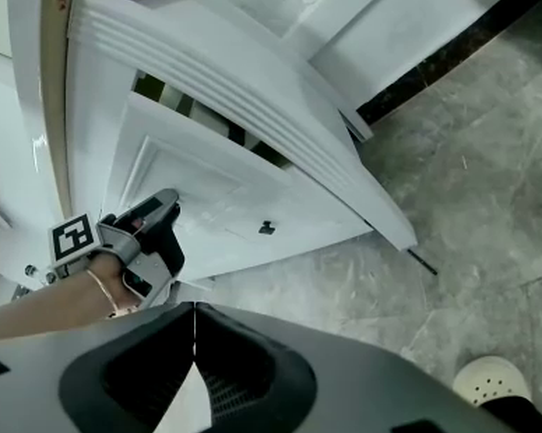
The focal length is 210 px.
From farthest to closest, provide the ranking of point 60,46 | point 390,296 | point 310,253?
point 310,253, point 390,296, point 60,46

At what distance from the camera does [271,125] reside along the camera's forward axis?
23.9cm

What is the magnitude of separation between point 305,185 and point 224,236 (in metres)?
0.248

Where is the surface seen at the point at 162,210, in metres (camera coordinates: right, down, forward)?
(-0.147, -0.007, 0.266)

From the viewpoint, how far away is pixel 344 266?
62.1cm

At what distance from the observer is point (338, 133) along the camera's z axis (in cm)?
45.8

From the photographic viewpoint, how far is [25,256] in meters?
2.031

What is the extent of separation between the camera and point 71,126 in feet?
0.648

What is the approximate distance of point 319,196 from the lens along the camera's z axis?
35.5 centimetres

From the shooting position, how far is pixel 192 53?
160 millimetres

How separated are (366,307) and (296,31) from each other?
71.5cm

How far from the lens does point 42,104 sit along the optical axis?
129 mm

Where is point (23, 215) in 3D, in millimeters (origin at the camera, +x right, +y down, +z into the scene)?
(-3161, 64, 1554)

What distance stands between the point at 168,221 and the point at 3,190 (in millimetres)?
2731

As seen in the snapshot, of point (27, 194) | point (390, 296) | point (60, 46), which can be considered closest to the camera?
point (60, 46)

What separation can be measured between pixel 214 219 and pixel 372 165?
0.534 m

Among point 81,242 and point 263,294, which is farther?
point 263,294

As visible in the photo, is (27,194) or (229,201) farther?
(27,194)

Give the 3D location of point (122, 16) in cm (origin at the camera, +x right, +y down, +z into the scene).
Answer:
(-11.7, -18.3, 11.0)

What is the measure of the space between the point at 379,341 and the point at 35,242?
14.740 feet

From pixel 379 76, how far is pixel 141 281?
77.6cm

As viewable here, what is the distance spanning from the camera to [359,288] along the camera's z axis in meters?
0.562

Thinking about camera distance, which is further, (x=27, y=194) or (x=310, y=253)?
(x=27, y=194)
